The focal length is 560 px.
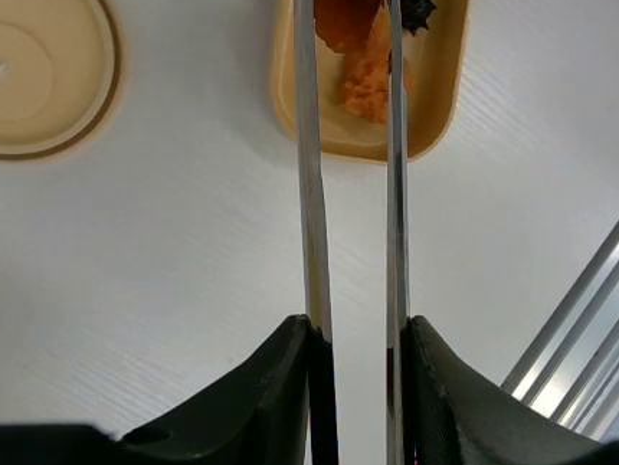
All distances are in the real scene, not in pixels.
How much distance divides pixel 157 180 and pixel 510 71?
225 millimetres

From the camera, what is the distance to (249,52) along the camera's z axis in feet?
1.06

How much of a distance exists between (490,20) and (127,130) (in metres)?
0.23

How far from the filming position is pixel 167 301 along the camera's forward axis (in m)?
0.34

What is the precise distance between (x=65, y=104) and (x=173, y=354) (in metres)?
0.15

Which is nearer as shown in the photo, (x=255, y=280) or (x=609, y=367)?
(x=255, y=280)

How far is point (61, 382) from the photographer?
33.5 centimetres

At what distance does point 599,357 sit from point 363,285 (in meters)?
0.19

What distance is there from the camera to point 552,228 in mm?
373

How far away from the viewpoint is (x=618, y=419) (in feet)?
1.33

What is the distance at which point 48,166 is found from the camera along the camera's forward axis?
31.5 cm

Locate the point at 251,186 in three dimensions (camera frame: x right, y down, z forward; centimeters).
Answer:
(-3.4, -2.7, 33.5)

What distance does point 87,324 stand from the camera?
1.091 feet

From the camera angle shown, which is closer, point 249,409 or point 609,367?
point 249,409

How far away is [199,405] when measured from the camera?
0.09 metres

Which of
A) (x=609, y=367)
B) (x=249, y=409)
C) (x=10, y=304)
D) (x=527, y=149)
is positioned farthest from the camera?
(x=609, y=367)

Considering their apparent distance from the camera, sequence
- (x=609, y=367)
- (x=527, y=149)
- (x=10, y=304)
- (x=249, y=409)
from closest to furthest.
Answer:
(x=249, y=409)
(x=10, y=304)
(x=527, y=149)
(x=609, y=367)

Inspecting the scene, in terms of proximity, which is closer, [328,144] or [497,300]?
[328,144]

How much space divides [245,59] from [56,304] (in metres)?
0.17

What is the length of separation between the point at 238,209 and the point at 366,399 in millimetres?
152

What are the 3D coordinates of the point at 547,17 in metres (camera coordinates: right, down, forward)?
(0.150, -0.135, 0.348)

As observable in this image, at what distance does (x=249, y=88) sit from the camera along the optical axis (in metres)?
0.33

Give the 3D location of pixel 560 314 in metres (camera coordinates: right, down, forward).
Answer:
(0.179, 0.058, 0.385)
